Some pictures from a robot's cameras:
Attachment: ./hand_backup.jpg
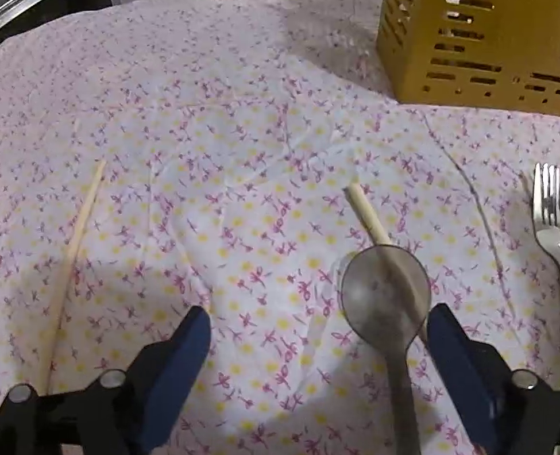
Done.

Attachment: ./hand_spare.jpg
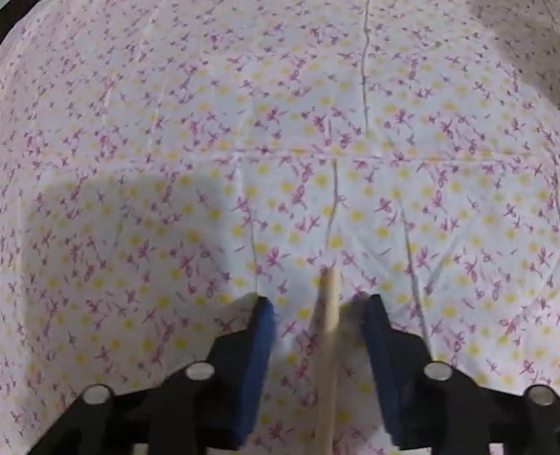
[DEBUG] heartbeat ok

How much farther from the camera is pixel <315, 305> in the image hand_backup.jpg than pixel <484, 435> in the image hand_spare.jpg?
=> 87 millimeters.
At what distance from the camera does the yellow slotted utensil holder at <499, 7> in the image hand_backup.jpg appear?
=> Approximately 135 millimeters.
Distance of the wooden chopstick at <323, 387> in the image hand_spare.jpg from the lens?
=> Approximately 113 millimeters.
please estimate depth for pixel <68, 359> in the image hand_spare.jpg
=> Approximately 124 millimeters.
